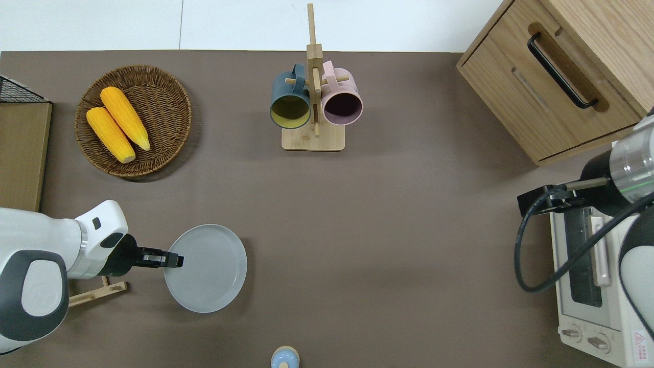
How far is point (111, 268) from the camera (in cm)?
57.0
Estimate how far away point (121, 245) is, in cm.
58.1
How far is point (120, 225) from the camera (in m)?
0.533
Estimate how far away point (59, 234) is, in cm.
49.5
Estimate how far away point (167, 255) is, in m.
0.629
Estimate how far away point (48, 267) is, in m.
0.454
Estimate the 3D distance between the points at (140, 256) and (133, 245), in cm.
2.2
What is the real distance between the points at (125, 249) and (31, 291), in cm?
16.2
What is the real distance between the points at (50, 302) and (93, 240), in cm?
10.3
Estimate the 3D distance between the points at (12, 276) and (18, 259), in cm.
2.2
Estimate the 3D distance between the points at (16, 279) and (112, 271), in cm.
16.2
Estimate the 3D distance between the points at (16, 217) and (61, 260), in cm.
7.5
